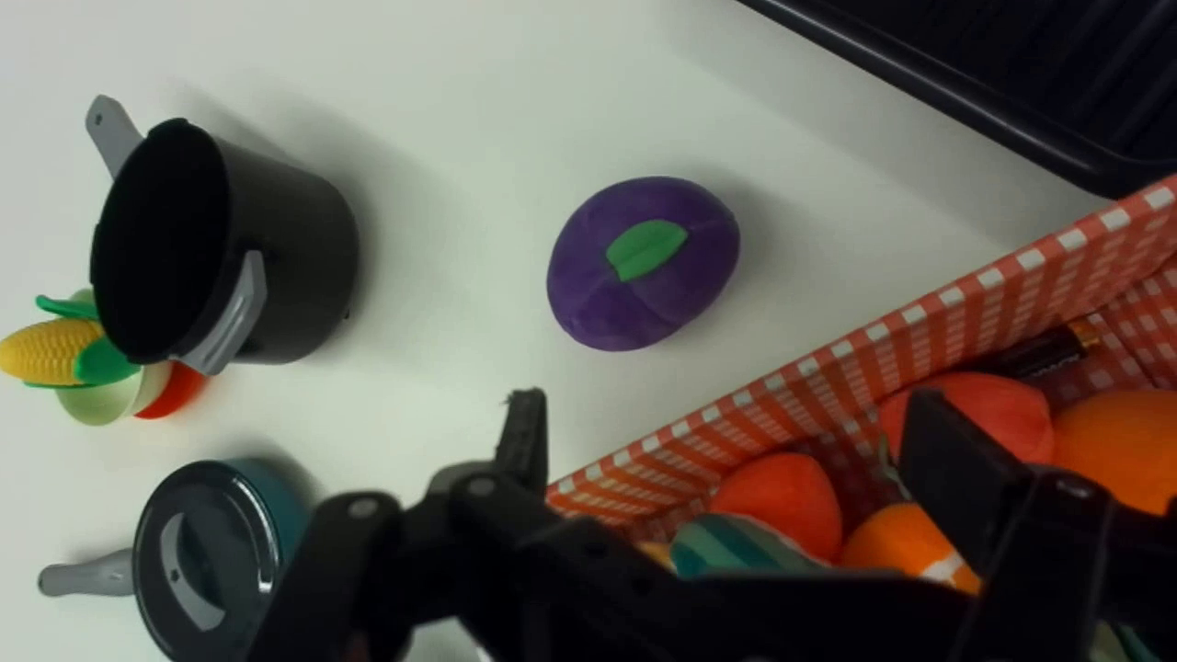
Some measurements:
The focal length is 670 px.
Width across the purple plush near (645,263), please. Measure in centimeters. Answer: 7.9cm
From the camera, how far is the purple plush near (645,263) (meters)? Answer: 0.252m
